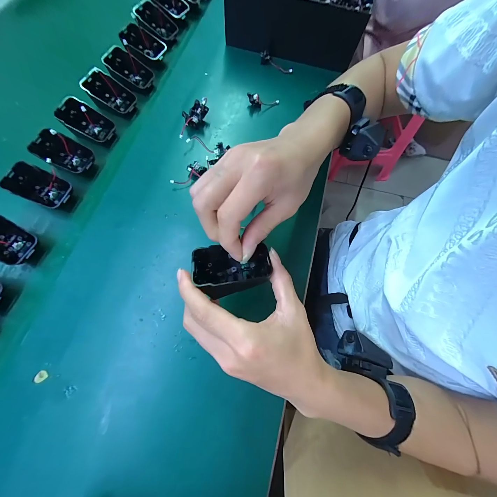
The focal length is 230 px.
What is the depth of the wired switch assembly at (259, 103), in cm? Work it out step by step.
Opposite edges: (246, 94), (279, 103)
Physical span ≈ 5.6 cm
Span in pixels = √((279 − 246)² + (103 − 94)²) = 34 px
Distance from the camera = focal length × physical span ÷ span in pixels = 230 × 5.6 ÷ 34 = 37.9 cm
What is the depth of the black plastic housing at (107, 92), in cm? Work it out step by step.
Opposite edges: (84, 76), (135, 113)
Physical span ≈ 10.0 cm
Span in pixels = √((135 − 84)² + (113 − 76)²) = 63 px
Distance from the camera = focal length × physical span ÷ span in pixels = 230 × 10.0 ÷ 63 = 36.5 cm
